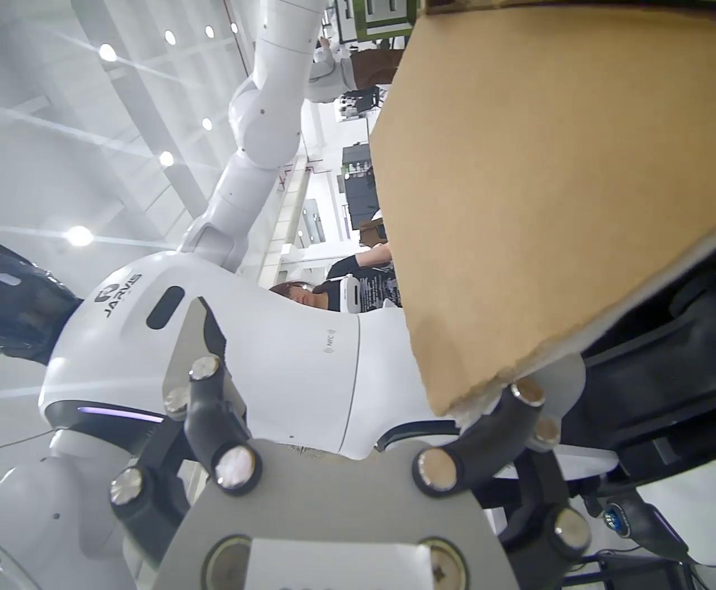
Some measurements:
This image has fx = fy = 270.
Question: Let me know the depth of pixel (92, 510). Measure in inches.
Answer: 10.8 inches from the camera.

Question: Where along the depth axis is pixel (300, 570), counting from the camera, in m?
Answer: Pixel (300, 570) sits about 0.043 meters away.

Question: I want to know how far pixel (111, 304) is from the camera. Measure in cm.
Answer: About 32.0 centimeters from the camera.

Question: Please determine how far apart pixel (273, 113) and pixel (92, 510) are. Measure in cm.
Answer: The distance is about 52.5 centimeters.

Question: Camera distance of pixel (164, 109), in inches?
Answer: About 157.5 inches.

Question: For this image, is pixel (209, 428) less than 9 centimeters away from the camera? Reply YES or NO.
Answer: YES.

